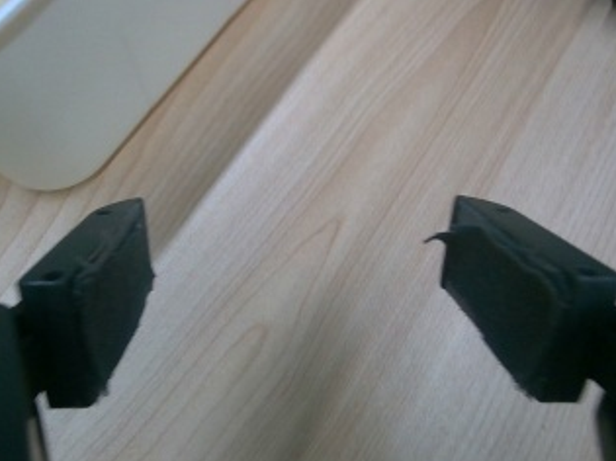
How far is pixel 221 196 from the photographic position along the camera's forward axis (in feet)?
0.536

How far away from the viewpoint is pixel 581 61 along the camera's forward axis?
0.646 ft

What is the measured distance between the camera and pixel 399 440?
0.450 ft

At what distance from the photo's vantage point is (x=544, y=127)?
18.3 cm

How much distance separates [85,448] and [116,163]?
0.105 m

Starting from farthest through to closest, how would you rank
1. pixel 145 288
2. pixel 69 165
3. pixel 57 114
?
1. pixel 69 165
2. pixel 57 114
3. pixel 145 288

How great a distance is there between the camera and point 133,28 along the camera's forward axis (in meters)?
0.135

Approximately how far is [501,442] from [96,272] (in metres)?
0.134

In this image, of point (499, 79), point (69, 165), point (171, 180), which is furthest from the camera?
point (499, 79)

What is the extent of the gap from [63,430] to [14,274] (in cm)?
6.0

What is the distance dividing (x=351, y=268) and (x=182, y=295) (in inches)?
2.42

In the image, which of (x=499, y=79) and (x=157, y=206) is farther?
(x=499, y=79)

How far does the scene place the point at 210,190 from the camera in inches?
6.45

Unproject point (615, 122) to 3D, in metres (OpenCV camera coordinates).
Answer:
(0.126, -0.045, 0.186)

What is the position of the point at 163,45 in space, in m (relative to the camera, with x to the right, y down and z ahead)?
(-0.054, -0.070, 0.154)

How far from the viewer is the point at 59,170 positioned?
0.471 feet

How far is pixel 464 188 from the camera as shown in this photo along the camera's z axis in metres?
0.171

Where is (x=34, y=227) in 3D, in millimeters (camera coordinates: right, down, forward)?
(-106, -1, 154)

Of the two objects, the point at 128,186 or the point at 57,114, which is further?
the point at 128,186

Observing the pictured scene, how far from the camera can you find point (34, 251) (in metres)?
0.151

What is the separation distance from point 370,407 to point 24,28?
0.482 ft

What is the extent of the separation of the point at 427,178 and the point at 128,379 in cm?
13.3

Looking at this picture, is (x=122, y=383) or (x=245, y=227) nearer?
(x=122, y=383)
